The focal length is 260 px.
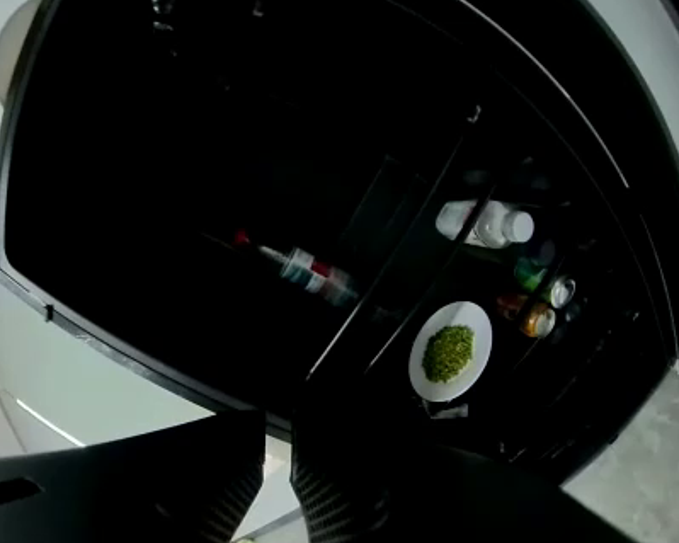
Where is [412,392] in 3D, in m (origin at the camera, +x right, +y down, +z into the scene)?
(0.117, 0.181, 0.378)

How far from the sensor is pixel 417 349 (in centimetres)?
42.1

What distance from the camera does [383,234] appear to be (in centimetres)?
47.4

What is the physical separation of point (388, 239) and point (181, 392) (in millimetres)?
404

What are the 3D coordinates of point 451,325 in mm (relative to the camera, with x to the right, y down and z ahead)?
(173, 81, 392)

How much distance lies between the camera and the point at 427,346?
40.8 centimetres

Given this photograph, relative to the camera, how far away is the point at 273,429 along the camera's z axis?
0.688 ft

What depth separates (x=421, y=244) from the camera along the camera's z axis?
0.490 metres

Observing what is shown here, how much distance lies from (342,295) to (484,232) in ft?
0.797

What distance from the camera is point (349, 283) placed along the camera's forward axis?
46.3cm

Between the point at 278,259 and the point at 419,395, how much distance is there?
309mm

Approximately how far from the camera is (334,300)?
1.498 feet

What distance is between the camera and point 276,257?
43.1 cm

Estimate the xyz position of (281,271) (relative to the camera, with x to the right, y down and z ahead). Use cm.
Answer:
(-9.8, 0.0, 43.5)

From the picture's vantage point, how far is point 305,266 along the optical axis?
1.409ft
